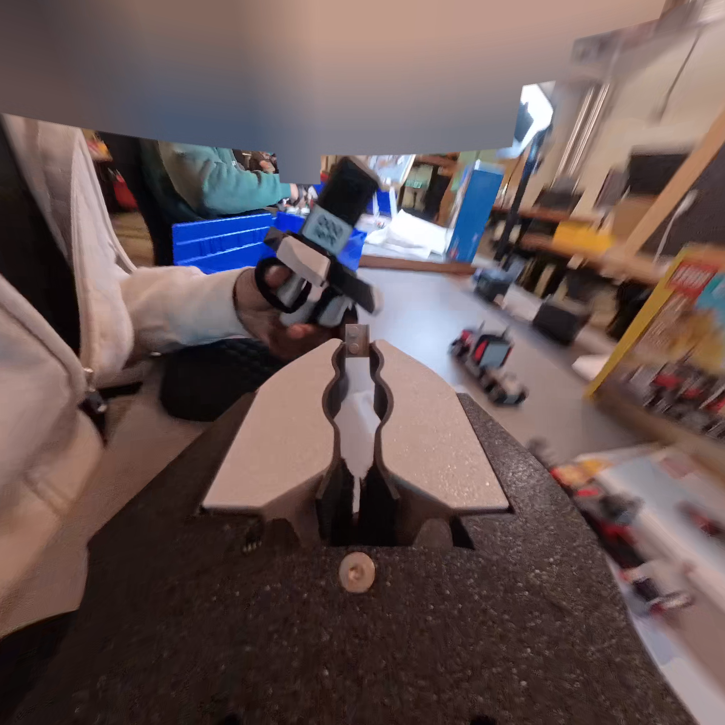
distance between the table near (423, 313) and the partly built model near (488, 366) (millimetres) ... 206
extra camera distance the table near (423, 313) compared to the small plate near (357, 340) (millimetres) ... 431
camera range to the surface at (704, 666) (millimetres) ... 176
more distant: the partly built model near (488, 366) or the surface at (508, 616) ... partly built model near (488, 366)
